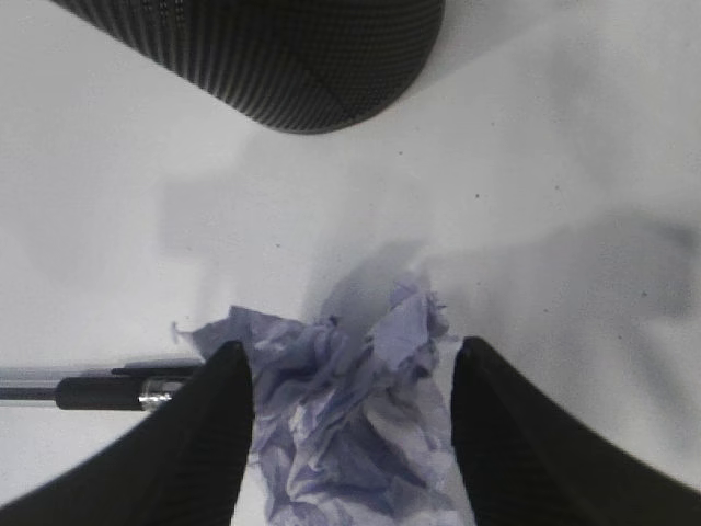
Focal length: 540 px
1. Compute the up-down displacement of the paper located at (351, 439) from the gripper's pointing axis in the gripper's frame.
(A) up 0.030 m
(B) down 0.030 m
B
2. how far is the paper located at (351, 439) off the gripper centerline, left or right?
right 0.001 m
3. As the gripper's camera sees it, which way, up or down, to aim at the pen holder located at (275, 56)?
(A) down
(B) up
B
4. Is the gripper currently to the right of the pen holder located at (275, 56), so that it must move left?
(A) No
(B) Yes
B
